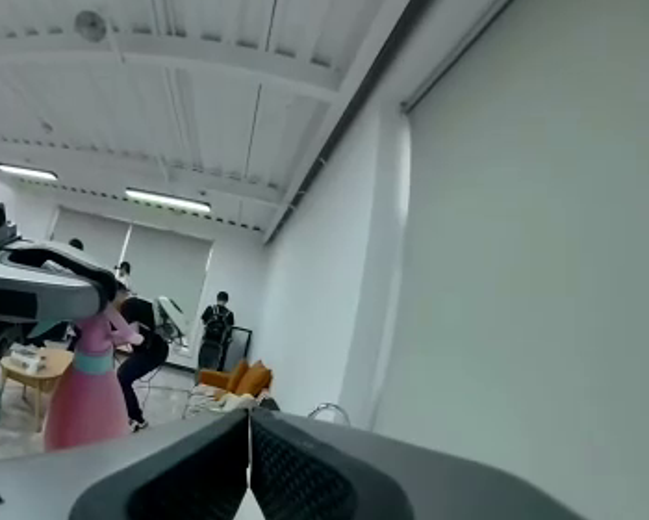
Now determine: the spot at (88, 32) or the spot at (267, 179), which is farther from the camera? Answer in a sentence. That's the spot at (267, 179).
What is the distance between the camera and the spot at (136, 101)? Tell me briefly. Looks like 1.82 meters.
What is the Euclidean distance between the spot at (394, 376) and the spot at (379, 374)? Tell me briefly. Best guess: 0.07 meters.
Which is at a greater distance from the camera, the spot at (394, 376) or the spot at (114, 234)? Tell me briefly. the spot at (114, 234)
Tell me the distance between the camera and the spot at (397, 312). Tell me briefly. Approximately 1.21 meters.
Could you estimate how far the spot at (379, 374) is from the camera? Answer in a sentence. The camera is 1.16 meters from the spot at (379, 374).
